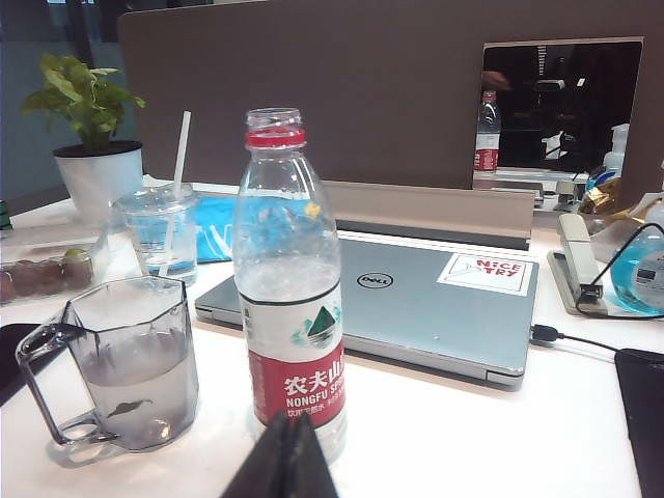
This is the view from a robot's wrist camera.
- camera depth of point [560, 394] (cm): 37
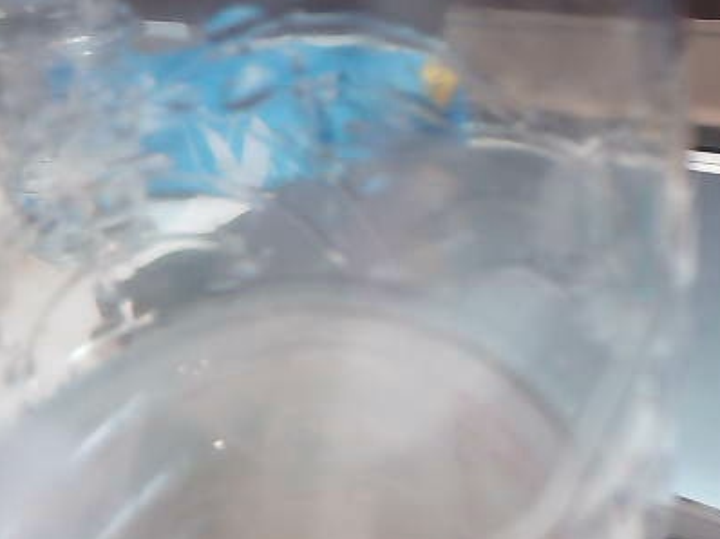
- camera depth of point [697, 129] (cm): 51
